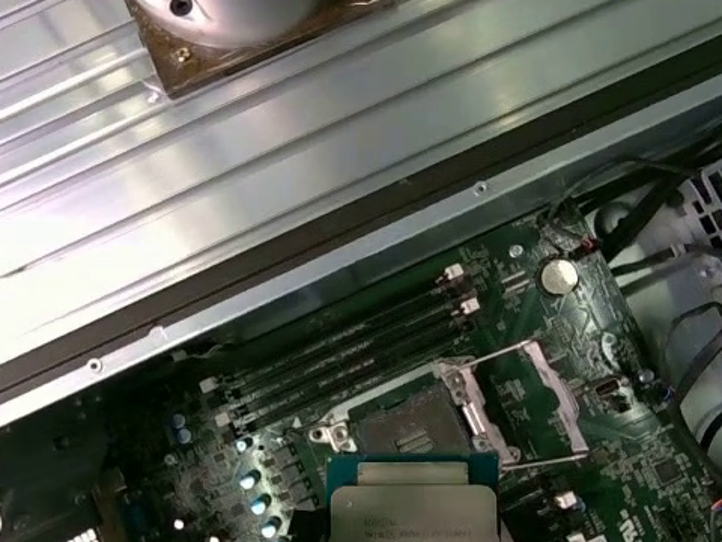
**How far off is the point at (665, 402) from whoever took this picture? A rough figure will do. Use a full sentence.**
Looking through the camera, the point at (665, 402) is about 323 mm away.

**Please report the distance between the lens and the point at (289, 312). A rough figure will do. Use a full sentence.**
From the lens, the point at (289, 312) is about 336 mm away.

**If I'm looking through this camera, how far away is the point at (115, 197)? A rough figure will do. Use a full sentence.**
The camera's distance to the point at (115, 197) comes out to 384 mm.

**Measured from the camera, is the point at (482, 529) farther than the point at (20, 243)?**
No.

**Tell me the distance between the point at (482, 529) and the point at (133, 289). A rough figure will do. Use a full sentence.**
The point at (133, 289) lies at a distance from the point at (482, 529) of about 293 mm.

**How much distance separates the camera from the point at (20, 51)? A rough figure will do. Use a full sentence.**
The estimated depth of the point at (20, 51) from the camera is 401 mm.

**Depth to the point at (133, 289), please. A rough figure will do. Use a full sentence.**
The point at (133, 289) sits 374 mm from the camera.

